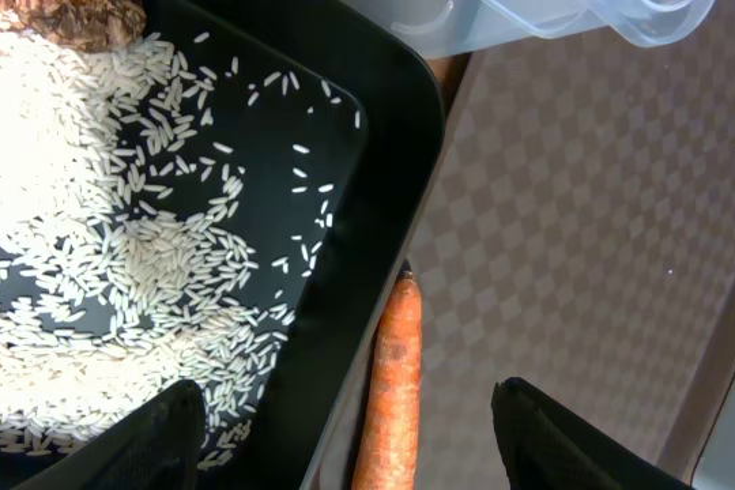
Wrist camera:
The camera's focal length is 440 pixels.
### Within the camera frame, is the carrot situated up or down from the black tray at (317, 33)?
down

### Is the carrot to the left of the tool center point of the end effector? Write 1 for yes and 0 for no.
0

